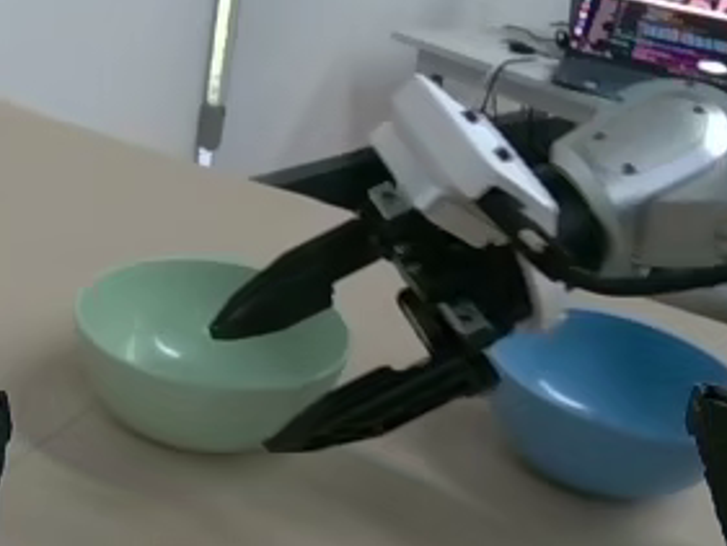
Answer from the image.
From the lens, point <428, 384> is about 39.1 centimetres away.
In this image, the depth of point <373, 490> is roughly 45.6 centimetres.
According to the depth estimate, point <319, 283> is 42.9 centimetres from the camera.
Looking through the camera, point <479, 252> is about 37.3 centimetres away.
